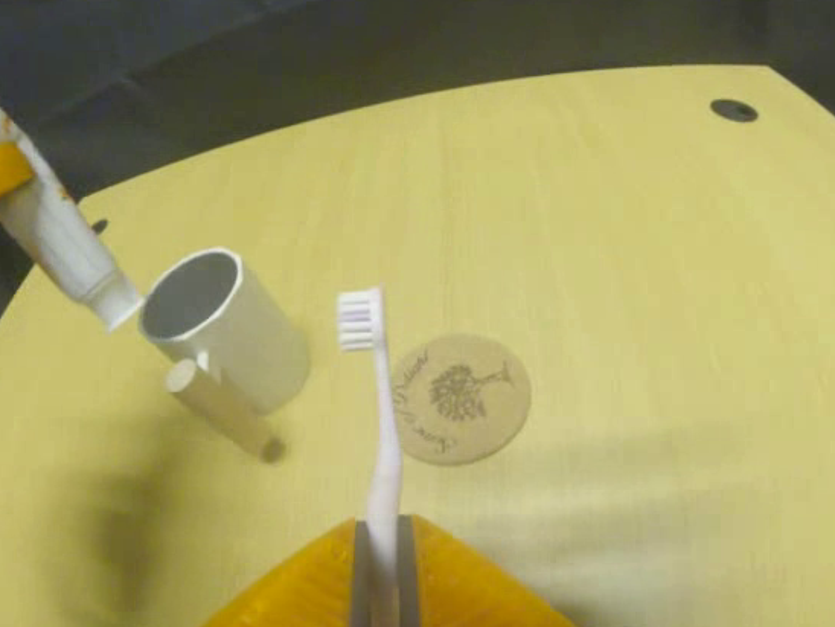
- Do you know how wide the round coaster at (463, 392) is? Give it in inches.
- 3.1 inches
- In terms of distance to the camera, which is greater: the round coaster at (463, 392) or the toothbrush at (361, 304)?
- The round coaster
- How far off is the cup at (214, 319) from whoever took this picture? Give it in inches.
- 9.5 inches
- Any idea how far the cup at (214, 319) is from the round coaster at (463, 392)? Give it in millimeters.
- 145 millimeters
